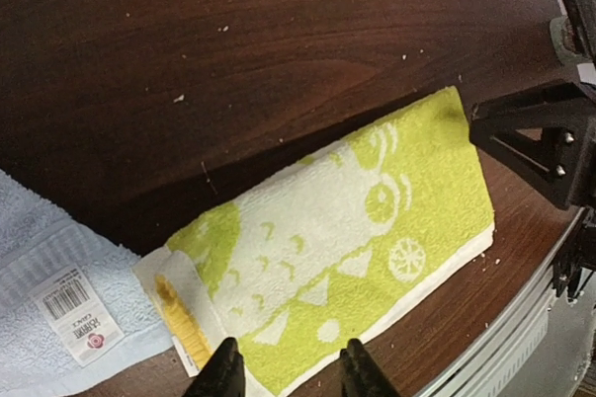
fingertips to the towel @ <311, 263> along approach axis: 0.080 m
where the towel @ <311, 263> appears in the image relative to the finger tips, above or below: above
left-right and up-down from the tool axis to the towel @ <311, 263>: 0.011 m to the right, 0.026 m down
